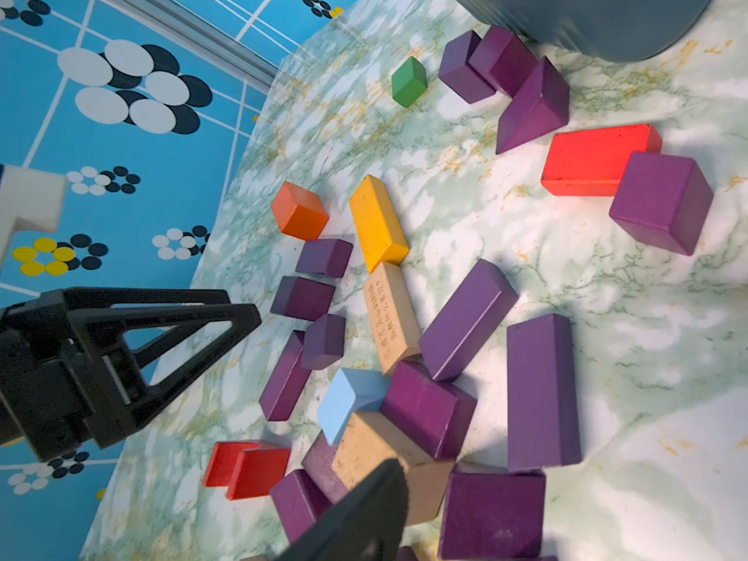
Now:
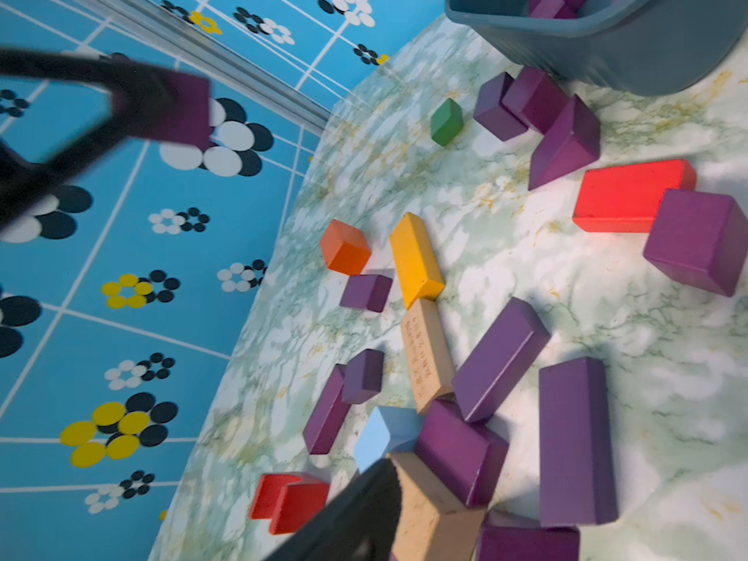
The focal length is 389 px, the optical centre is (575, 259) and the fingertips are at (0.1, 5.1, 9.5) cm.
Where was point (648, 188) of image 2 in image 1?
[615, 152]
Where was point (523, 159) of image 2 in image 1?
[490, 122]
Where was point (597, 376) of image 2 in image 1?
[563, 333]
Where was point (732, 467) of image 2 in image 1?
[686, 409]
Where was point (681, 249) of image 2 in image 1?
[644, 209]
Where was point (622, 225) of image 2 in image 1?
[590, 188]
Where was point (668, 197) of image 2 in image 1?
[634, 160]
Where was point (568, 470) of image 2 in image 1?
[534, 421]
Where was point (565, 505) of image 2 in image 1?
[532, 453]
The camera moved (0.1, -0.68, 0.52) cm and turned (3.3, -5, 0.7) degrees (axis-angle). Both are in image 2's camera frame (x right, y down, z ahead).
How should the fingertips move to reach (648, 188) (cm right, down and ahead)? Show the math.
Match in image 1: (615, 152)
Lens distortion: small, but non-square pixels can throw off triangulation
Estimated depth ≈ 18.2 cm
Right of the camera ≈ 3.4 cm
Down from the camera ≈ -3.1 cm
From the fingertips = (right, down, depth) − fingertips = (3.4, -3.1, 18.2) − (0.1, 5.1, 9.5) = (3.3, -8.2, 8.7) cm
Would closing now pinch that exact spot? no
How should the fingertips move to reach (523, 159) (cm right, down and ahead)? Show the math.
Match in image 1: (490, 122)
Lens distortion: small, but non-square pixels can throw off triangulation
Estimated depth ≈ 27.6 cm
Right of the camera ≈ -3.8 cm
Down from the camera ≈ -6.7 cm
From the fingertips = (right, down, depth) − fingertips = (-3.8, -6.7, 27.6) − (0.1, 5.1, 9.5) = (-3.9, -11.8, 18.1) cm
Would closing now pinch that exact spot? no
